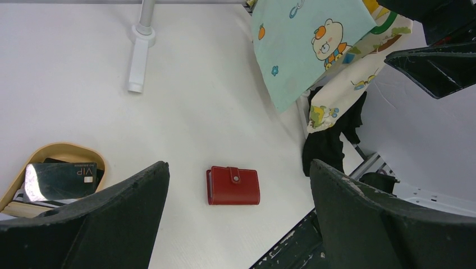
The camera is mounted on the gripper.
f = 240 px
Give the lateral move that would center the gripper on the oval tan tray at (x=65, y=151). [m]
left: 0.278
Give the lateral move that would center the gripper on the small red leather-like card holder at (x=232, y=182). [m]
left: 0.016
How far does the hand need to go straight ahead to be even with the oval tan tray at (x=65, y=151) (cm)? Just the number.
14.5
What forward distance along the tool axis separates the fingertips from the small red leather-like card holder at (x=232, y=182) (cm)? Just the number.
15.4
